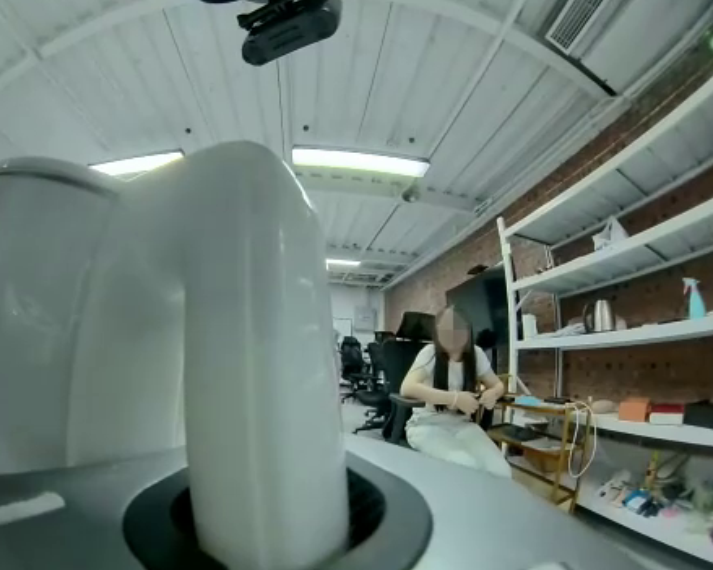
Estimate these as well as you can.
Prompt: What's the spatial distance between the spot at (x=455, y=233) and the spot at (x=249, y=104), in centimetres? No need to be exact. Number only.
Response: 307

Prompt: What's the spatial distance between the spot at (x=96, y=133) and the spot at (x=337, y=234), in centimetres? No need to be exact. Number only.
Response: 369

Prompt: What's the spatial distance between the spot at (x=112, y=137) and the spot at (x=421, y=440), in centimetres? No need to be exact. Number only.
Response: 369

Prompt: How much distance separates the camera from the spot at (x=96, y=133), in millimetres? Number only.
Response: 1431

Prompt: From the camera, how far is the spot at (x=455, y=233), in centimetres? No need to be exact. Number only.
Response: 362

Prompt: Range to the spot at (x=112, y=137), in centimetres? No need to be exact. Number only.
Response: 157

